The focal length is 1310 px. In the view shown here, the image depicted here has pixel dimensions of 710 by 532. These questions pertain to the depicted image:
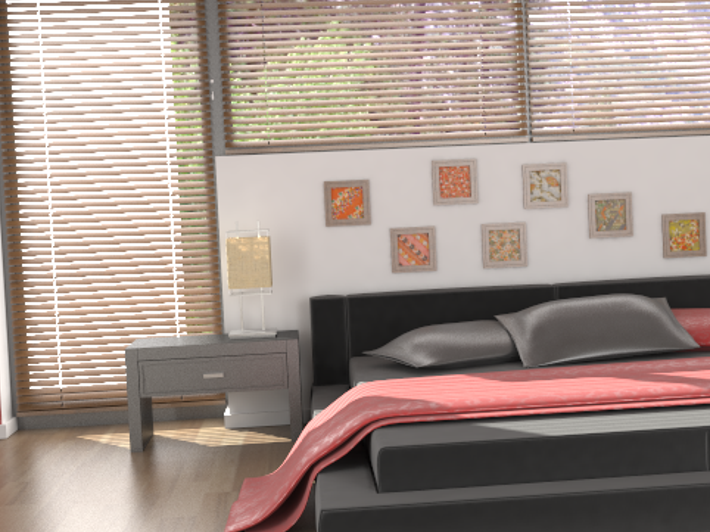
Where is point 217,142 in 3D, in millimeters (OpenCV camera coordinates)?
(-633, -572, 6077)

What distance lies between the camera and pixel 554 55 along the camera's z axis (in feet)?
20.0

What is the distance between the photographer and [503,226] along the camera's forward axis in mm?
5831

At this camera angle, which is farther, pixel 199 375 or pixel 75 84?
pixel 75 84

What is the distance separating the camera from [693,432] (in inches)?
141

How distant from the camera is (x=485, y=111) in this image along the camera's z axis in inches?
240

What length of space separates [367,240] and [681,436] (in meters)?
2.46

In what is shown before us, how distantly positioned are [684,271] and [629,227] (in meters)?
0.33

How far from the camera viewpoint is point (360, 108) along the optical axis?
607cm

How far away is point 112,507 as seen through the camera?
4.40 m

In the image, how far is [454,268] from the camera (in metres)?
5.84

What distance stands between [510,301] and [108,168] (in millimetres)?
1956

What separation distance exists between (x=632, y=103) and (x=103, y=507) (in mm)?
3170

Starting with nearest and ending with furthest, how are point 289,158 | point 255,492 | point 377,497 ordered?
point 377,497 → point 255,492 → point 289,158

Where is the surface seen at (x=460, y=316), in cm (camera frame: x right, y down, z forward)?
(46, 22, 566)

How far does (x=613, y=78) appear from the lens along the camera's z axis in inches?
240

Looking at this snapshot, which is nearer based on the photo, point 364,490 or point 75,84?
point 364,490

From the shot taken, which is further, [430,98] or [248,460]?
[430,98]

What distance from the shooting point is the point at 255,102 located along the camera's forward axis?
240 inches

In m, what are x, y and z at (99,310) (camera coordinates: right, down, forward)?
(-1.17, 0.20, 6.07)

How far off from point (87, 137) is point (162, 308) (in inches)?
33.3

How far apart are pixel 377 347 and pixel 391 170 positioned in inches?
31.2

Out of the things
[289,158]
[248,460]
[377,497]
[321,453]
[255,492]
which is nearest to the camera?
[377,497]
